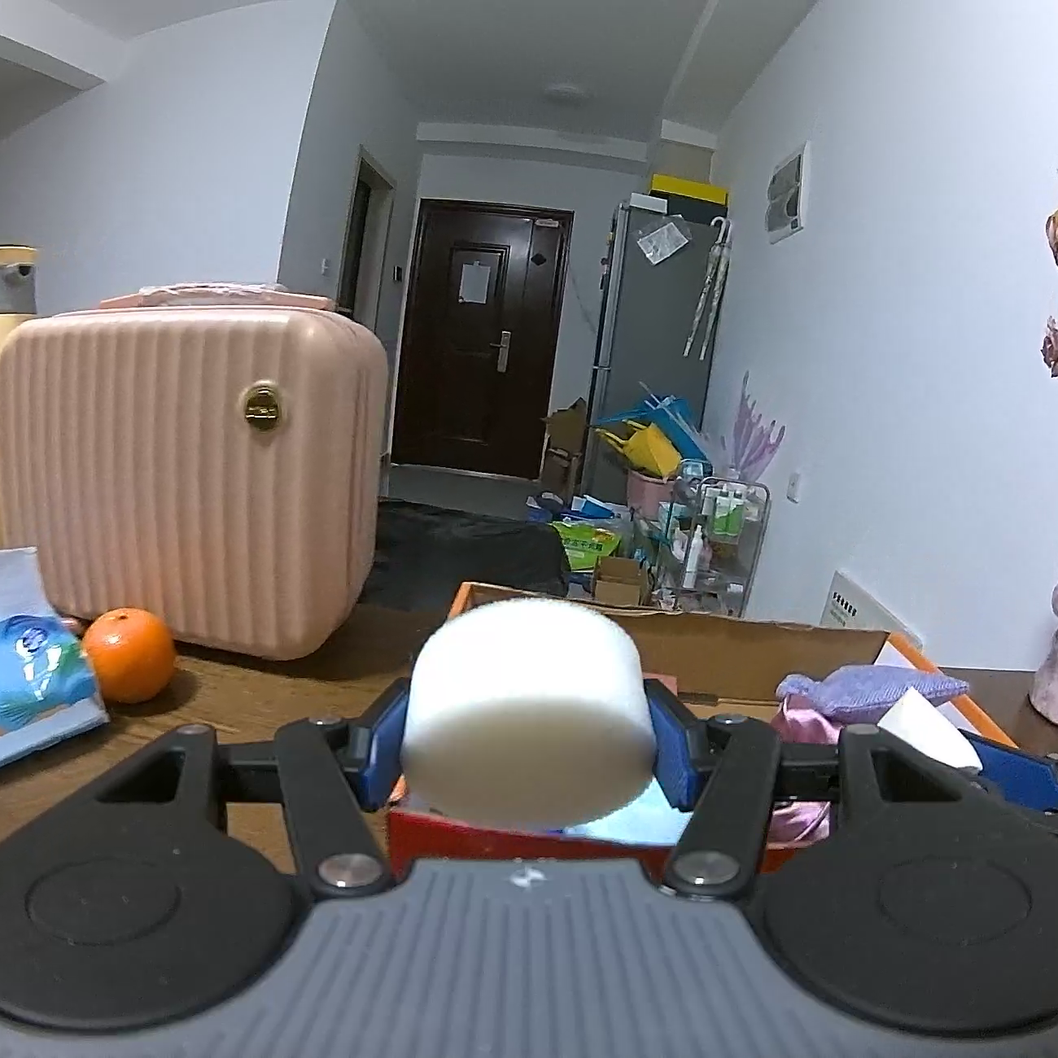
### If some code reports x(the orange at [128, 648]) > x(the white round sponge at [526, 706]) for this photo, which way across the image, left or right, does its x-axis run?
left

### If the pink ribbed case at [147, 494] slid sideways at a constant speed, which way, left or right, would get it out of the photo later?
right

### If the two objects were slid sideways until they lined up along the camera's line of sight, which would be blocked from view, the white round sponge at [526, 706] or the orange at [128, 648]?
the orange

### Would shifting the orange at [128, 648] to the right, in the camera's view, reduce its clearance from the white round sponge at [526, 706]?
yes

